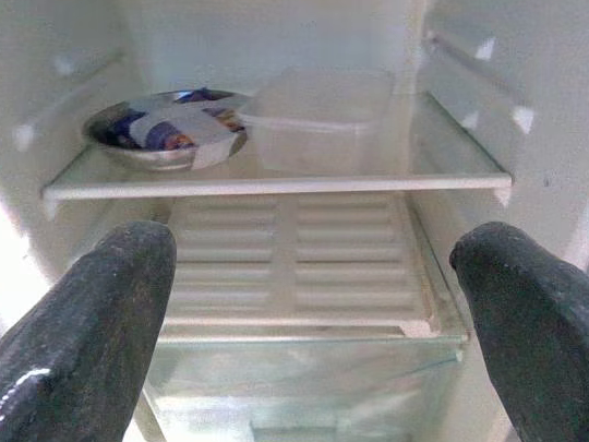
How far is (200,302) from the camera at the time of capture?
468mm

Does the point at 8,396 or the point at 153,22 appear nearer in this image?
the point at 8,396

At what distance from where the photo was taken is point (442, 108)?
495mm

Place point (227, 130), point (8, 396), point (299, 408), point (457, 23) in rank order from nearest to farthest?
point (8, 396), point (227, 130), point (457, 23), point (299, 408)

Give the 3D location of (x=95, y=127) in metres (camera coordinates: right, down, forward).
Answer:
(-0.185, -0.087, 0.400)

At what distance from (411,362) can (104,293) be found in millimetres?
477

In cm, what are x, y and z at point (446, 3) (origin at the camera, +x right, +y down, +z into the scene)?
(16.5, -23.6, 48.1)

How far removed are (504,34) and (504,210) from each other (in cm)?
14.4

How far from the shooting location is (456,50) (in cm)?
45.7

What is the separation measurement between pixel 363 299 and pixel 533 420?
1.297ft

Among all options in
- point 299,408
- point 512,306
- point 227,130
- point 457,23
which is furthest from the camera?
point 299,408

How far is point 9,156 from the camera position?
320mm

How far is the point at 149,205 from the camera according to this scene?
599 mm

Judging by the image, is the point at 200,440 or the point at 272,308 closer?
the point at 272,308

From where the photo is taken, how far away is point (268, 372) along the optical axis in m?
0.515

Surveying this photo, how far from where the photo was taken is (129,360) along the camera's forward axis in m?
0.074

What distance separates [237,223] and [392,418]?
320mm

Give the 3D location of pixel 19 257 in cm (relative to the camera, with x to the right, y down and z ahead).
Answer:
(-21.3, 2.8, 33.3)

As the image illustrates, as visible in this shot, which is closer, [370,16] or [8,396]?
[8,396]

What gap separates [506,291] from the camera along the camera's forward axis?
84 millimetres

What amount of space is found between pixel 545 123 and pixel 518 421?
0.288 metres

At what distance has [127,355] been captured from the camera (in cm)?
7.3

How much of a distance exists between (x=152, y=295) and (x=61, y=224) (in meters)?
0.353
